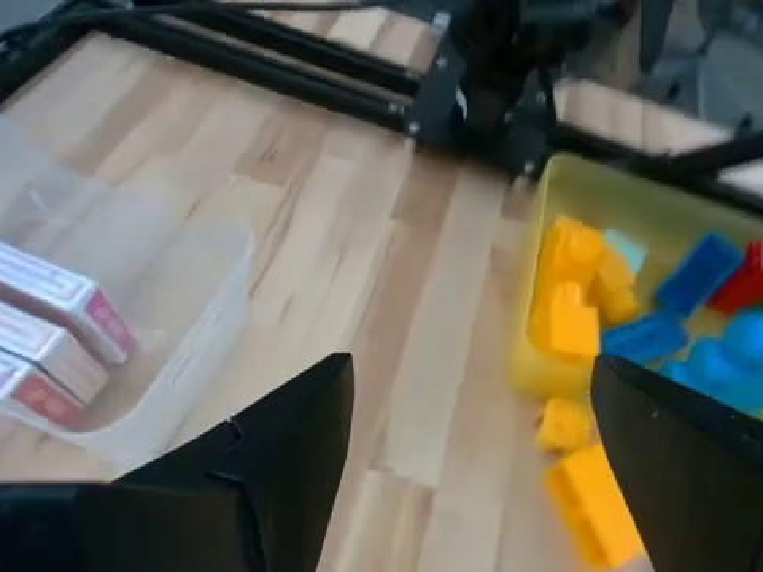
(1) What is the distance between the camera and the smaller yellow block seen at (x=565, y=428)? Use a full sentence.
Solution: The camera is separated from the smaller yellow block seen at (x=565, y=428) by 33.0cm.
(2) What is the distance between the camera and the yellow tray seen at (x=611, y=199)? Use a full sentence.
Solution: The camera is separated from the yellow tray by 43.8cm.
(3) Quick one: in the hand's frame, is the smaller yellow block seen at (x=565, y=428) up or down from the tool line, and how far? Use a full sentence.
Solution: In the gripper frame, the vertical correction needed to align with the smaller yellow block seen at (x=565, y=428) is 14.0cm down.
